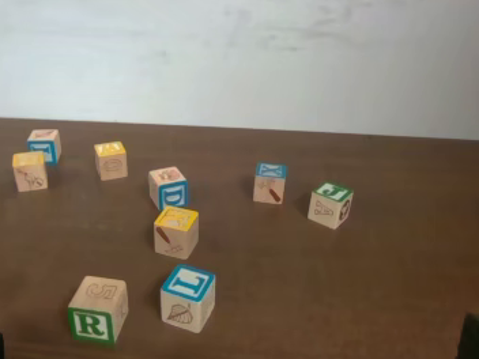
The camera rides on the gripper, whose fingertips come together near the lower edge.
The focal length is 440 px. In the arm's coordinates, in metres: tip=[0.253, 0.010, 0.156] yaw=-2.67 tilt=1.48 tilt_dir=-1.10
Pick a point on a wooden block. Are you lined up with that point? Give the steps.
Wooden block: pixel (98, 303)
Going straight down, the gripper lands: below the image
Offset right in the image ≈ -0.069 m
Offset up in the image ≈ 0.145 m
Image right, in the arm's axes = (cos(yaw), sin(yaw)) = (cos(-2.67), sin(-2.67)) = (-0.891, -0.454)
Image up, in the arm's axes = (-sin(yaw), cos(yaw)) = (0.454, -0.891)
Move = offset right × image right + offset up × image up = -0.069 × (-0.891, -0.454) + 0.145 × (0.454, -0.891) = (0.127, -0.098) m
Goal = tip + move = (0.253, 0.010) + (0.127, -0.098) = (0.380, -0.088) m
Distance to move = √(0.127² + (-0.098)²) = 0.160 m
Lined up (within 0.02 m)? 0.160 ≥ 0.02, so no
